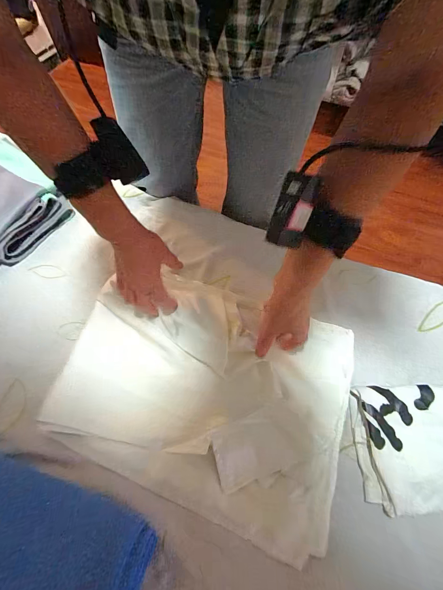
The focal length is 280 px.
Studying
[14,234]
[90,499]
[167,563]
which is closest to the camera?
[167,563]

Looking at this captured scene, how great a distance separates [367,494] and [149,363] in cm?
31.8

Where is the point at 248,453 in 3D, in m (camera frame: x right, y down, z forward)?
(0.033, 0.193, 0.343)

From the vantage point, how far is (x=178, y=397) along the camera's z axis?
38.9 cm

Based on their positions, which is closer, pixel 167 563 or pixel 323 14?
pixel 323 14

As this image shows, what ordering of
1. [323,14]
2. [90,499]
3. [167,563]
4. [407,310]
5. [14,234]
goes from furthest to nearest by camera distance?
[14,234] → [407,310] → [90,499] → [167,563] → [323,14]

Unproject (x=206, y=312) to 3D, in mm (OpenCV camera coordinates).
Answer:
(-23, 26, 427)

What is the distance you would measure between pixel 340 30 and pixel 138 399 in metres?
0.423

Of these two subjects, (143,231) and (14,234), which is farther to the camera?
(14,234)

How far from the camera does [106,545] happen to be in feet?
1.032

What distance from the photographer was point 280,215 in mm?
267

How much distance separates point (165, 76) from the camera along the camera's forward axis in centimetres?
38.7

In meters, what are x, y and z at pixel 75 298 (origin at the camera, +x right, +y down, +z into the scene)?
(-0.244, 0.005, 0.470)

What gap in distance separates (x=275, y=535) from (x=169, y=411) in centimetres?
18.3

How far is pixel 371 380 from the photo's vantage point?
1.234 ft

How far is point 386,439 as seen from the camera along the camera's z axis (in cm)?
33.4

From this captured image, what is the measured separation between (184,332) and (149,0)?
1.092 feet

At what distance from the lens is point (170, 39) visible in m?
0.186

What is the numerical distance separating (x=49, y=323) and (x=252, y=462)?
0.372 metres

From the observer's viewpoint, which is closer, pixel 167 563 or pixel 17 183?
pixel 167 563

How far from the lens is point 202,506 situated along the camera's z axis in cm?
32.5

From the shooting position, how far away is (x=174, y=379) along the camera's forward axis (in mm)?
403

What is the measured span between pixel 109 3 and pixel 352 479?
489 mm
